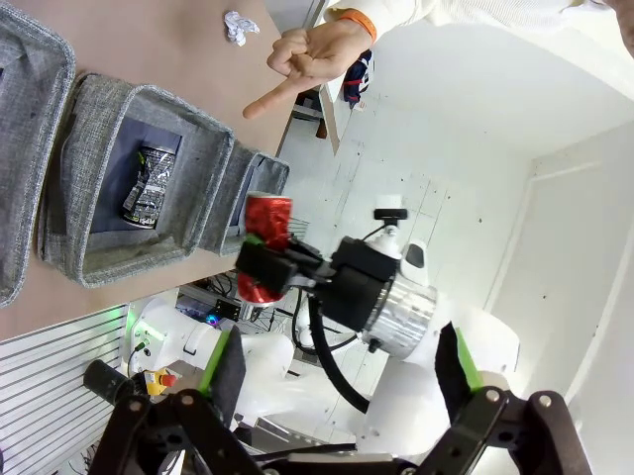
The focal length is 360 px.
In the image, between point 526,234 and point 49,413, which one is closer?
point 49,413

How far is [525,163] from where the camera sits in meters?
3.383

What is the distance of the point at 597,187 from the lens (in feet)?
6.625

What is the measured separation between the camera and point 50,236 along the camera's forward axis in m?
0.315

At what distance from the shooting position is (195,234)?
57.0 cm

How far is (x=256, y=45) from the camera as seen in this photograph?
2.117 ft

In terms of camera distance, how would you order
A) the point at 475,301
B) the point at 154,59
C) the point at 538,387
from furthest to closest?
the point at 475,301 → the point at 538,387 → the point at 154,59

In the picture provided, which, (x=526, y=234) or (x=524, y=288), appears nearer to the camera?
(x=524, y=288)

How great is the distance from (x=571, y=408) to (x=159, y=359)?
2.185 m

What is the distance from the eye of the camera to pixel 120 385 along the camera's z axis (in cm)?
67.9

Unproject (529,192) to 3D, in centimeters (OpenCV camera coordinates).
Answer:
(220.0, -52.5, 332.0)

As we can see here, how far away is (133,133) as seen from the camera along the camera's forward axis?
0.415 m

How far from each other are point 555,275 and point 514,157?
156.2 cm

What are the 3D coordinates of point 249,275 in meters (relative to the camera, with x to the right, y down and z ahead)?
(-0.069, 0.032, 0.344)

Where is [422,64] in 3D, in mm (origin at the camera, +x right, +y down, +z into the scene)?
(784, -1360, 2451)

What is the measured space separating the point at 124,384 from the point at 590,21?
2.216m

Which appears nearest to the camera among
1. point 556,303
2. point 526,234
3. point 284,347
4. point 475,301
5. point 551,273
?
point 284,347

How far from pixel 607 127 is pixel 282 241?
2753mm

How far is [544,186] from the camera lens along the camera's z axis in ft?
9.789

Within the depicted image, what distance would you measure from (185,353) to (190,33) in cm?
71.0

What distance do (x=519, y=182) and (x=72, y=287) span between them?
12.961ft

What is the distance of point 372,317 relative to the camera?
347 millimetres

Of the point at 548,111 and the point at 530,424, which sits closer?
the point at 530,424
